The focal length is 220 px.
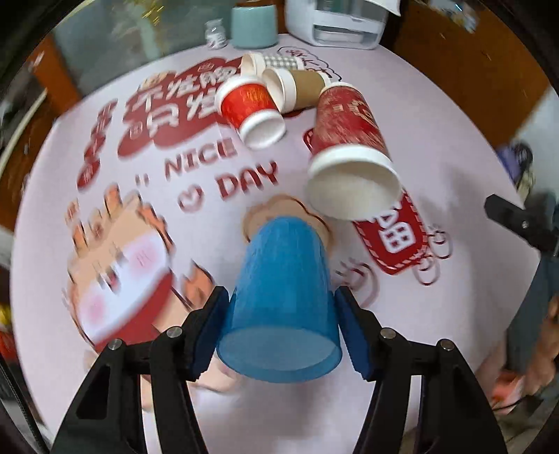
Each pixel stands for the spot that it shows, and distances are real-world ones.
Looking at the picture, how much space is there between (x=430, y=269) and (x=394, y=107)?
302mm

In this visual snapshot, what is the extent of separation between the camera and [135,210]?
216 mm

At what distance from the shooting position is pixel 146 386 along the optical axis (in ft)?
0.493

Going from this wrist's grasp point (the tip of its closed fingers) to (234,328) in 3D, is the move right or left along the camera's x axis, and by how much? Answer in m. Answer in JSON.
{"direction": "left", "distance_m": 0.018}

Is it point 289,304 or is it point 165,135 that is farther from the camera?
point 165,135

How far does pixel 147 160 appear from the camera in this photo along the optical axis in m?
0.242

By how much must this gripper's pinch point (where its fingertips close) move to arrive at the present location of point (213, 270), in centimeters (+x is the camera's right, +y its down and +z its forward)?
(-6.2, -0.2, 6.7)

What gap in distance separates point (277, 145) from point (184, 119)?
0.158 metres

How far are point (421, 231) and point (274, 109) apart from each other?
0.224 meters

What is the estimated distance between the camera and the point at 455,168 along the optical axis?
26.5 centimetres

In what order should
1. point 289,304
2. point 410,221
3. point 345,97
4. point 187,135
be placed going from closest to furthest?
1. point 289,304
2. point 345,97
3. point 410,221
4. point 187,135

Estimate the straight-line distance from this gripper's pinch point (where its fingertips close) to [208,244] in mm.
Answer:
106

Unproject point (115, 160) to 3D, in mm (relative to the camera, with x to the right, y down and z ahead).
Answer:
(-249, -117, 244)

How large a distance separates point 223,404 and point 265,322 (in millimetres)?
153

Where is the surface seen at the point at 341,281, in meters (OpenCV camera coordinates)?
(0.061, 0.043, 0.198)

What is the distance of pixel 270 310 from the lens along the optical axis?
0.081 meters

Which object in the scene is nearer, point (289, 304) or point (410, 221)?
point (289, 304)

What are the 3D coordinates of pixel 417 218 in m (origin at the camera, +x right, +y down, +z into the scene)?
(0.171, -0.022, 0.225)

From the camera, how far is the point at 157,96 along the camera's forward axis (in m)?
0.300

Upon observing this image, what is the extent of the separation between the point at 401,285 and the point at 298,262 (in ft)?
0.503

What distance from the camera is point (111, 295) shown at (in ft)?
0.593

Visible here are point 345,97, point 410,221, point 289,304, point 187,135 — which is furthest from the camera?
point 187,135

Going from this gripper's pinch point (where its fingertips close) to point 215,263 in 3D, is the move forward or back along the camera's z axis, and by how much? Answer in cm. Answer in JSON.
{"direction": "forward", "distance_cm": 6.9}

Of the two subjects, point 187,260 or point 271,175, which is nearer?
point 187,260

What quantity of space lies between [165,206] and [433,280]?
0.319 metres

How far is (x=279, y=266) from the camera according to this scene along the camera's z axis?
0.104 metres

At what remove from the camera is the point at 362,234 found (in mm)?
215
